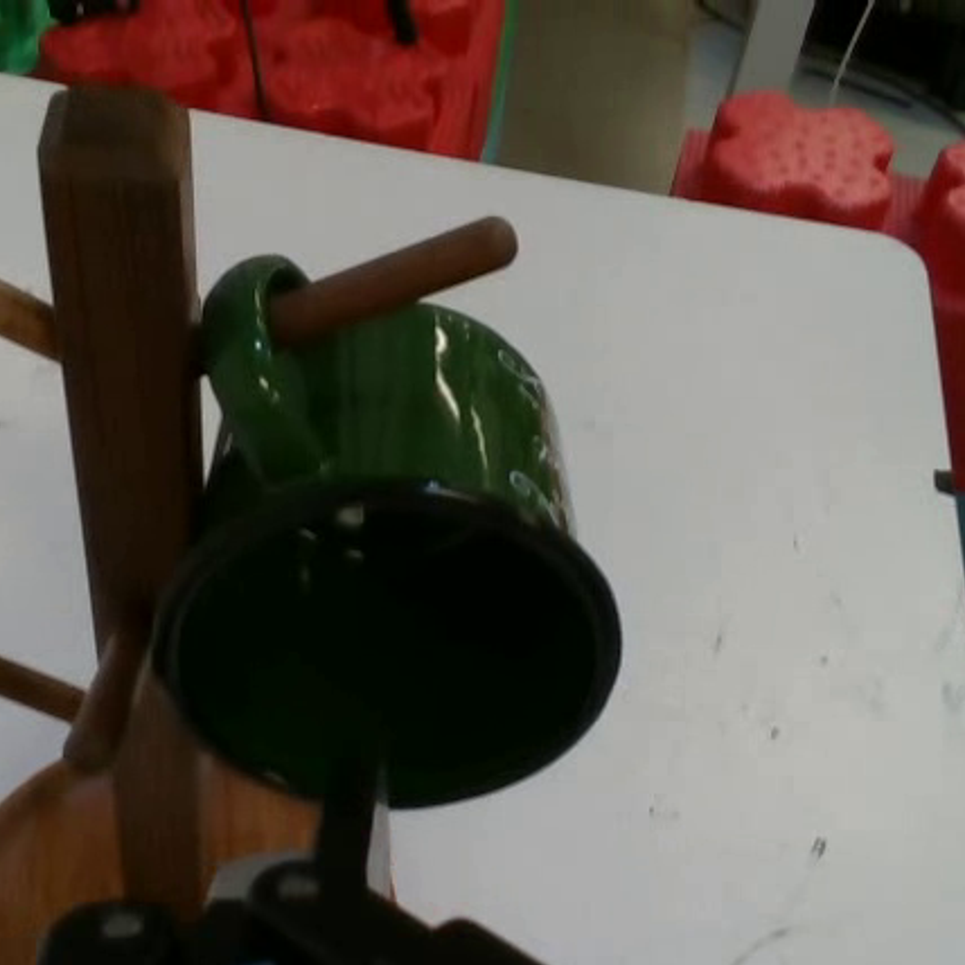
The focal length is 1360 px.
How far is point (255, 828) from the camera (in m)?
0.491
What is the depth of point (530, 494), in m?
0.257
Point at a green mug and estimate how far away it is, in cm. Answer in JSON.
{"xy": [384, 591], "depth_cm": 31.9}
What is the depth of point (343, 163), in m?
0.775
